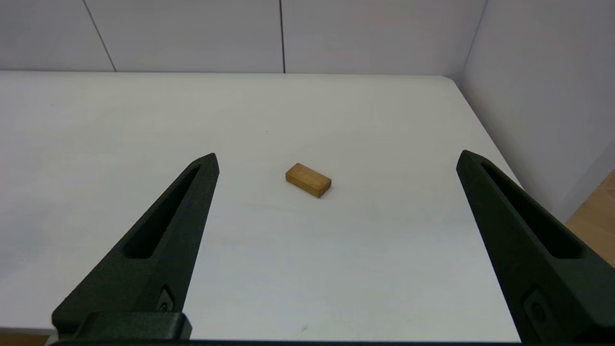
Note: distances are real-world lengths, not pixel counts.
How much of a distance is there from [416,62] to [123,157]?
55.5 cm

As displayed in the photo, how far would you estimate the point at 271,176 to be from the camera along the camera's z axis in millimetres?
425

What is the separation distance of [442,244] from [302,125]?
28.8cm

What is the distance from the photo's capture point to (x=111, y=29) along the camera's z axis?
599 millimetres

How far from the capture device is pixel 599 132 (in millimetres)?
322

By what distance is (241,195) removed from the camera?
0.396m

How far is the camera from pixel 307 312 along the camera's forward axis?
0.925 ft

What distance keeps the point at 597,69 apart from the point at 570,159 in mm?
99

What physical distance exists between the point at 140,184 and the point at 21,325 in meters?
0.187

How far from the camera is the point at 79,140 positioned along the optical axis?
0.498 meters

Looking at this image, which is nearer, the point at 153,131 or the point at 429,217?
the point at 429,217

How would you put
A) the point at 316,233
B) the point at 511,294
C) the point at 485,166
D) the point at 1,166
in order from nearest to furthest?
the point at 511,294
the point at 485,166
the point at 316,233
the point at 1,166

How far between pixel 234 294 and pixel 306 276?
71mm

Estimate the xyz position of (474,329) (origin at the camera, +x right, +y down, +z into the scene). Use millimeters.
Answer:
(145, 136, 268)

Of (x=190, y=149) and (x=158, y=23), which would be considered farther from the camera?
(x=158, y=23)

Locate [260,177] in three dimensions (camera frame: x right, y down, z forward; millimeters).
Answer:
(-65, 5, 423)

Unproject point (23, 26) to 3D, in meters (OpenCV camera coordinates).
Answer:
(-0.556, -0.286, 0.606)

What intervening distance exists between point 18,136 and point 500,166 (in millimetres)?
755

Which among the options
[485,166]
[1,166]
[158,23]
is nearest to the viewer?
[485,166]

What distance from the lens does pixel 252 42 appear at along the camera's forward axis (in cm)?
60.4

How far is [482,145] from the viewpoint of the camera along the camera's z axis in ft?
1.554

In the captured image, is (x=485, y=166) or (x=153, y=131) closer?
(x=485, y=166)

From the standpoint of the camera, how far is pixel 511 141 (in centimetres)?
46.5
